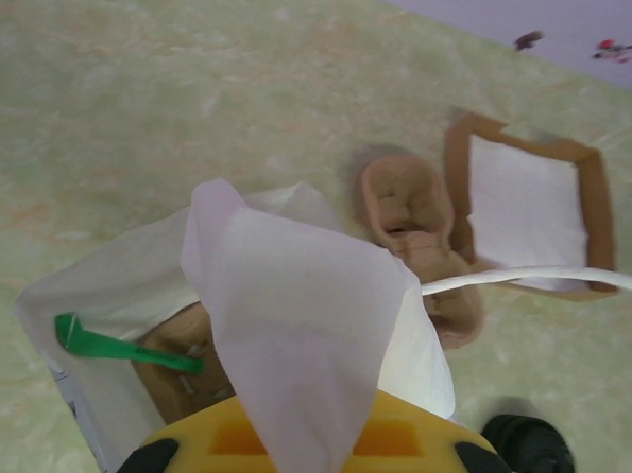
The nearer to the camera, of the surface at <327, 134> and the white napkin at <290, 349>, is the white napkin at <290, 349>.
